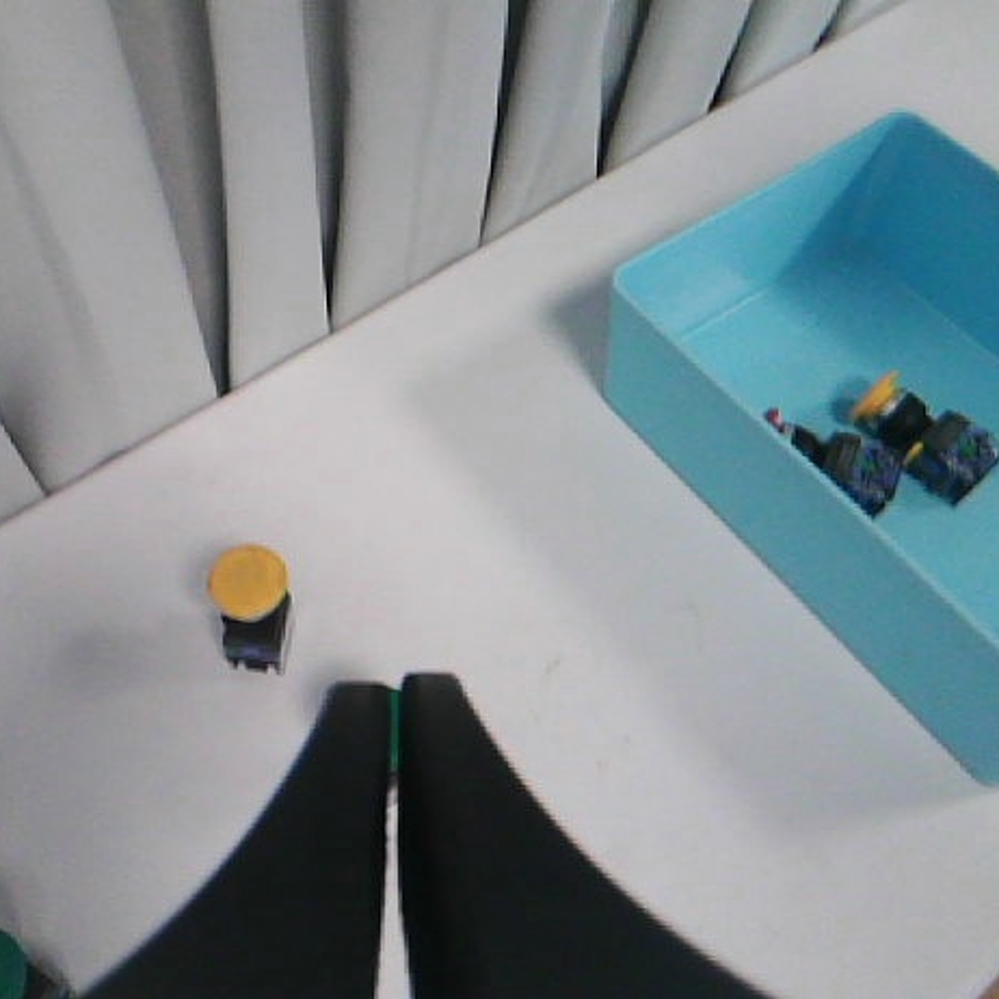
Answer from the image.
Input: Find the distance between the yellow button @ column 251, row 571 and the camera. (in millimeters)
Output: 502 millimeters from the camera.
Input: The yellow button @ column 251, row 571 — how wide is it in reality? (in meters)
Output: Close to 0.036 meters.
